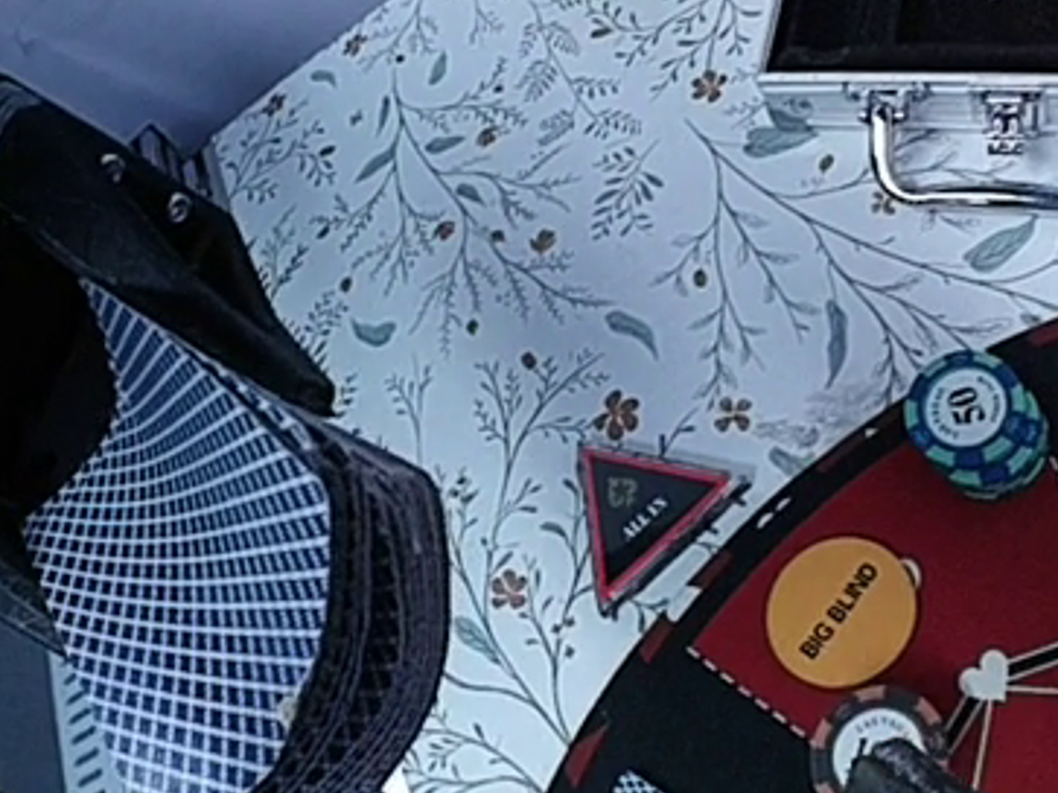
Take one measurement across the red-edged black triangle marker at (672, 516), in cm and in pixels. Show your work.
True size ≈ 4.8 cm
Endpoints: (589, 529), (724, 509)
Size in pixels = √((724 − 589)² + (529 − 509)²) = 136 px
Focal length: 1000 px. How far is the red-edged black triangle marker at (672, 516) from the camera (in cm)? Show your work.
Distance = focal length × true size ÷ size in pixels = 1000 × 4.8 ÷ 136 = 35.3 cm
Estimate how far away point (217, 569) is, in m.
0.13
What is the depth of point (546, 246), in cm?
43.3
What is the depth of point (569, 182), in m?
0.45
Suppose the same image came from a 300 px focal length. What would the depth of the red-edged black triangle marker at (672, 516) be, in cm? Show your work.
Distance = focal length × true size ÷ size in pixels = 300 × 4.8 ÷ 136 = 10.6 cm
